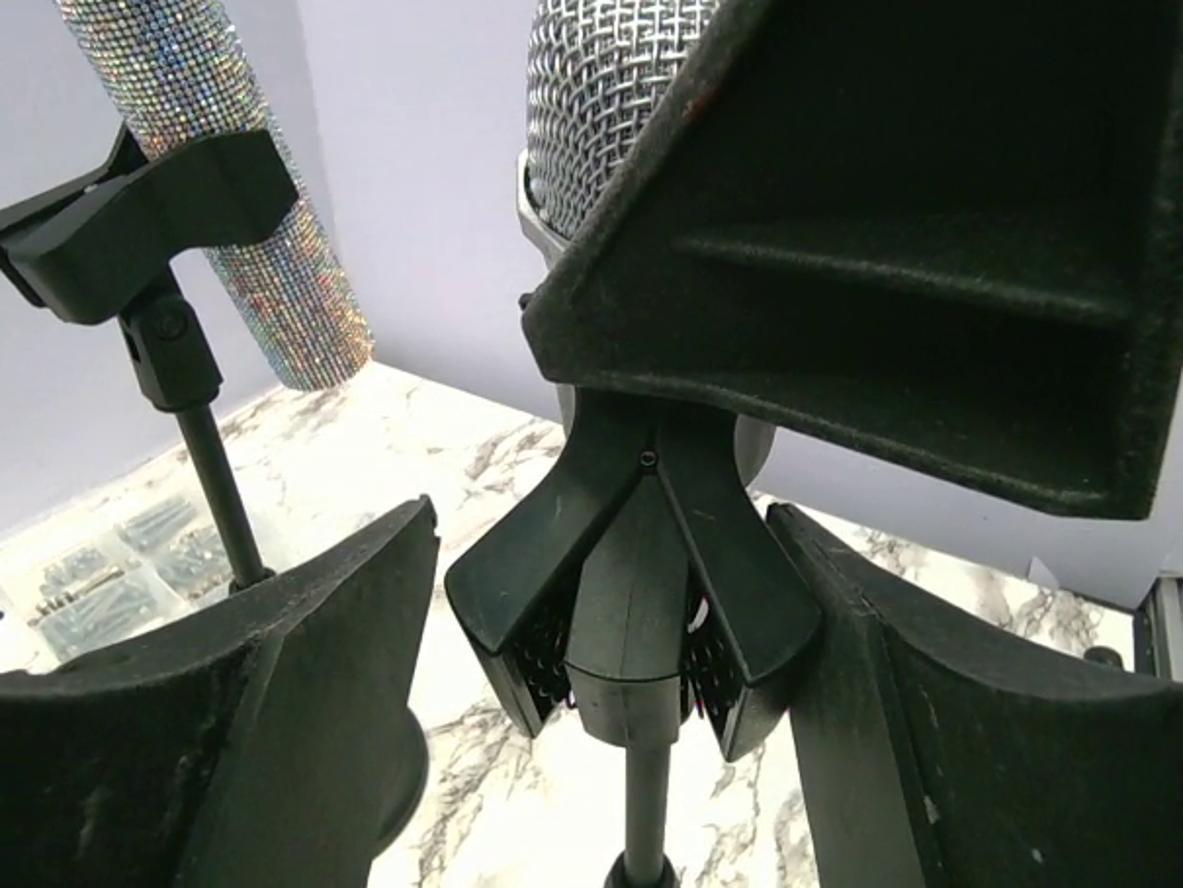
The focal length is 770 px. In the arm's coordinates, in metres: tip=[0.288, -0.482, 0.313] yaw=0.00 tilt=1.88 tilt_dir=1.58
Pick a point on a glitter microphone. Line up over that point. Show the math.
Glitter microphone: pixel (141, 8)
Spot straight below the gripper: (598, 524)
Gap right in the picture ≈ -0.129 m
Gap up in the picture ≈ 0.116 m
Picture right, in the arm's axes = (cos(yaw), sin(yaw)) = (cos(0.00), sin(0.00)) = (1.000, 0.000)
Picture up, in the arm's axes = (-sin(yaw), cos(yaw)) = (0.000, 1.000)
Move = gap right × picture right + gap up × picture up = -0.129 × (1.000, 0.000) + 0.116 × (0.000, 1.000) = (-0.129, 0.116) m
New position = tip + move = (0.288, -0.482) + (-0.129, 0.116) = (0.159, -0.366) m
Length of the move = √((-0.129)² + 0.116²) = 0.173 m
Lined up already (within 0.02 m)? 0.173 ≥ 0.02, so no
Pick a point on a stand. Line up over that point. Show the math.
Stand: pixel (632, 595)
Spot straight below the gripper: (598, 524)
Gap right in the picture ≈ 0.006 m
Gap up in the picture ≈ -0.037 m
Picture right, in the arm's axes = (cos(yaw), sin(yaw)) = (cos(0.00), sin(0.00)) = (1.000, 0.000)
Picture up, in the arm's axes = (-sin(yaw), cos(yaw)) = (0.000, 1.000)
Move = gap right × picture right + gap up × picture up = 0.006 × (1.000, 0.000) + (-0.037) × (0.000, 1.000) = (0.006, -0.037) m
New position = tip + move = (0.288, -0.482) + (0.006, -0.037) = (0.294, -0.519) m
Length of the move = √(0.006² + (-0.037)²) = 0.037 m
Lined up already (within 0.02 m)? 0.037 ≥ 0.02, so no
